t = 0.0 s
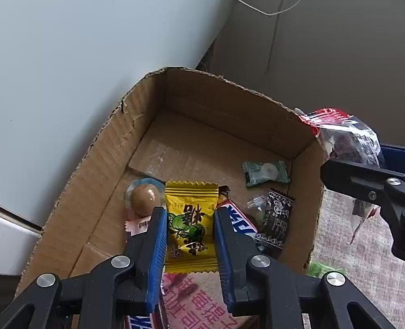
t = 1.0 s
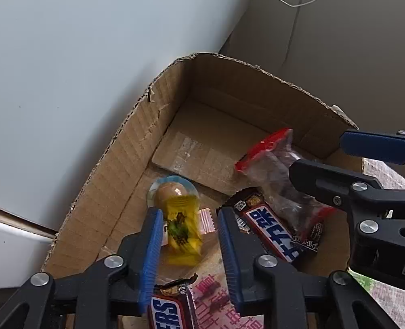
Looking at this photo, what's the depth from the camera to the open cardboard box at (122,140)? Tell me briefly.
Around 6.1 inches.
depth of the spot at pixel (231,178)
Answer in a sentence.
It's 8.3 inches away.
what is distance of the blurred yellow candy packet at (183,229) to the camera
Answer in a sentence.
The depth is 6.3 inches.
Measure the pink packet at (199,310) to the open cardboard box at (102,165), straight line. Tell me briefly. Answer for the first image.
roughly 5.2 inches
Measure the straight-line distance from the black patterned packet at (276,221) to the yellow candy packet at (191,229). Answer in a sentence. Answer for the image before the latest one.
They're about 4.1 inches apart.
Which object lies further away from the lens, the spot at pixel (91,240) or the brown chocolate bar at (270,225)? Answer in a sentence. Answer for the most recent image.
The brown chocolate bar at (270,225) is the farther one.
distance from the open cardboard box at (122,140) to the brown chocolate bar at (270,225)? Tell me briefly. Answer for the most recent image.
About 4.8 inches, straight-line.
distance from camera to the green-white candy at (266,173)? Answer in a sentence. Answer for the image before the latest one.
The depth is 9.4 inches.
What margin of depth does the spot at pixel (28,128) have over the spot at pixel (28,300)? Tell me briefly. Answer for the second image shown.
Roughly 1.5 inches farther from the camera.
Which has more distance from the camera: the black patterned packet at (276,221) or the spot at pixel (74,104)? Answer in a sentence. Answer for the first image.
The black patterned packet at (276,221) lies farther out.
